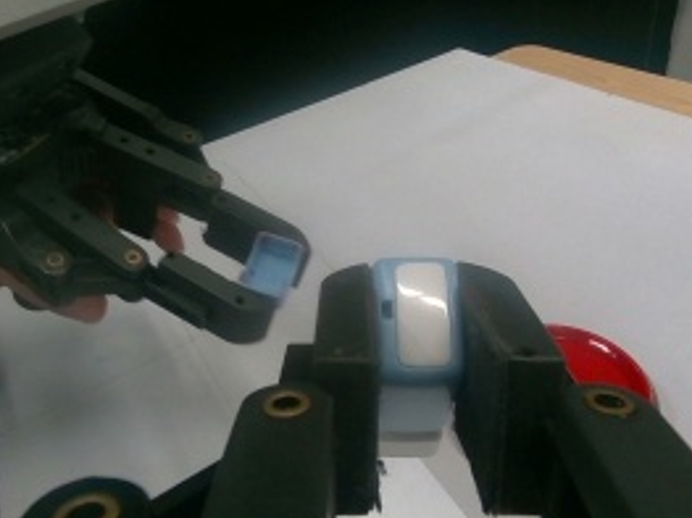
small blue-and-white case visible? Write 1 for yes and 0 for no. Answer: 1
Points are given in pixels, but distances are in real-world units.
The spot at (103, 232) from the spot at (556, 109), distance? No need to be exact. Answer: My estimate is 40 centimetres.
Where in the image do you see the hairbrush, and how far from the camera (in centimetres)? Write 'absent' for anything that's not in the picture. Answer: absent
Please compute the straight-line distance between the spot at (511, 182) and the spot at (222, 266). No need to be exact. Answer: Straight line: 20 centimetres.
